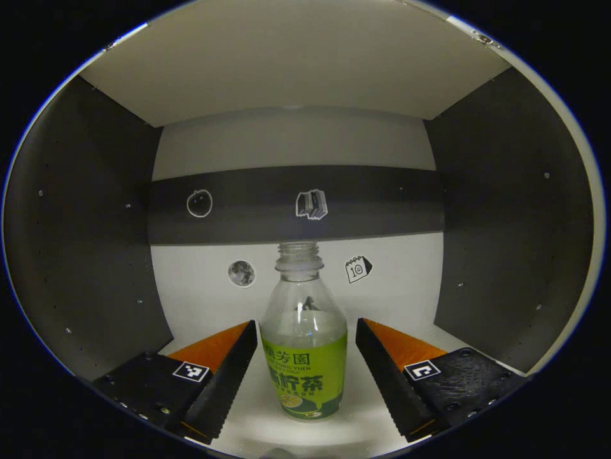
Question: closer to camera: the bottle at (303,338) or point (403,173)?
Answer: the bottle at (303,338)

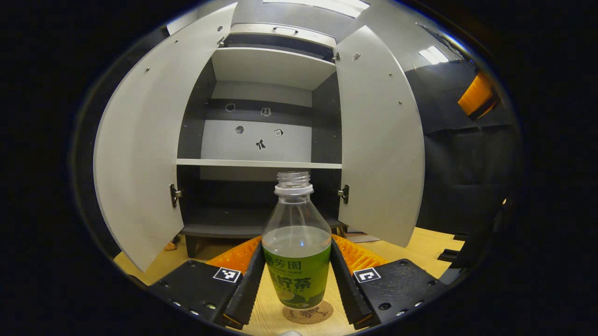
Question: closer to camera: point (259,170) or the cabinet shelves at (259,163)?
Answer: the cabinet shelves at (259,163)

